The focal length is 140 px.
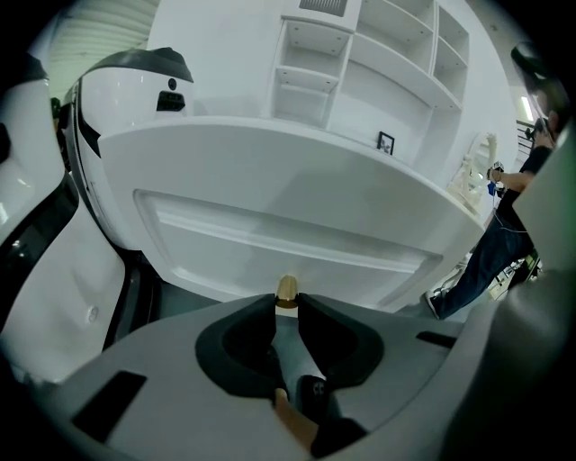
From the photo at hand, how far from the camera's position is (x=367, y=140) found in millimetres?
696

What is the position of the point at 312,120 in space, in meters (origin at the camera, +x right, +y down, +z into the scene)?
(0.150, -0.644, 0.670)

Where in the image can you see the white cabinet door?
(270,225)

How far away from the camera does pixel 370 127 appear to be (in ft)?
2.125

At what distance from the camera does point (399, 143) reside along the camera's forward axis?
66.9 centimetres

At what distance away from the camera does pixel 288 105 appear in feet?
2.059

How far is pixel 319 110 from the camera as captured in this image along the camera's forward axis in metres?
0.632

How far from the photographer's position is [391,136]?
65.3 cm

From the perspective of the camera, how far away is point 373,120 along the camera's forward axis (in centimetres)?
61.9

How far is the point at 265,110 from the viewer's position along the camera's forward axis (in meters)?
0.486

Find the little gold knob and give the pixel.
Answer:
(285, 288)
